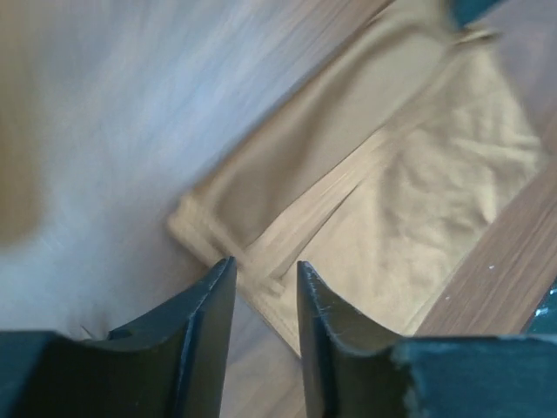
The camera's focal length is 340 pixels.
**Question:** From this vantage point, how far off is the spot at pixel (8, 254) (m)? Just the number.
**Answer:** 0.159

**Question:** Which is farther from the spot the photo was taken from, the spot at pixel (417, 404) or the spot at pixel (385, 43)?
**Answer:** spot at pixel (385, 43)

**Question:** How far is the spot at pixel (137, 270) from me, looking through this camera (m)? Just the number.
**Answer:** 0.179

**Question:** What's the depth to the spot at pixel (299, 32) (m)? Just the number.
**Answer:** 0.199

